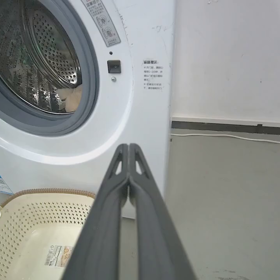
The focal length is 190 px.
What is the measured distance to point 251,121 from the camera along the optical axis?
2.932ft

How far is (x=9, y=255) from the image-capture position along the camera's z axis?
0.497 meters

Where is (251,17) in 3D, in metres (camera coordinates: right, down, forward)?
(0.382, -0.421, 0.666)

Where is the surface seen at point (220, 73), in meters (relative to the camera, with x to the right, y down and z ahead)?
(0.325, -0.273, 0.800)

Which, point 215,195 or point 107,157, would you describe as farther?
point 215,195

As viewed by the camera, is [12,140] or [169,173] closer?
[12,140]

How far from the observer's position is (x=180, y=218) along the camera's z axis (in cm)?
62.2

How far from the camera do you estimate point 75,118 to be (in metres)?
0.403

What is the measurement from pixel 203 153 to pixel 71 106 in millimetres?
585

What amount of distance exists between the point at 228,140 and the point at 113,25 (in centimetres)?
79.2

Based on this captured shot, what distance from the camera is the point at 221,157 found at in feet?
2.719

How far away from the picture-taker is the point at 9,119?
1.479ft

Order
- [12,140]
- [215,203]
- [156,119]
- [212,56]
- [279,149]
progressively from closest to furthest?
[156,119]
[12,140]
[215,203]
[212,56]
[279,149]

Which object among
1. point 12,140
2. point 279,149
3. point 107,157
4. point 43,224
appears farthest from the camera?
point 279,149

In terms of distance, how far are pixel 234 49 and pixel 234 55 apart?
0.88 inches

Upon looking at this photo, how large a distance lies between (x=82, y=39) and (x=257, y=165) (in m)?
0.785

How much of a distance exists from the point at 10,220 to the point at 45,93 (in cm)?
38.2

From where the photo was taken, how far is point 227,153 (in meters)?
0.846

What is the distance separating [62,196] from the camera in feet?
1.738

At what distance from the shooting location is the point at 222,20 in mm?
685

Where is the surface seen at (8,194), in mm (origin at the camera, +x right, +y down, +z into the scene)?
(-490, 201, 661)

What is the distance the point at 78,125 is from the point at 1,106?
0.724 ft

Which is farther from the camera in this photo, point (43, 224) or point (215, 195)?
point (215, 195)
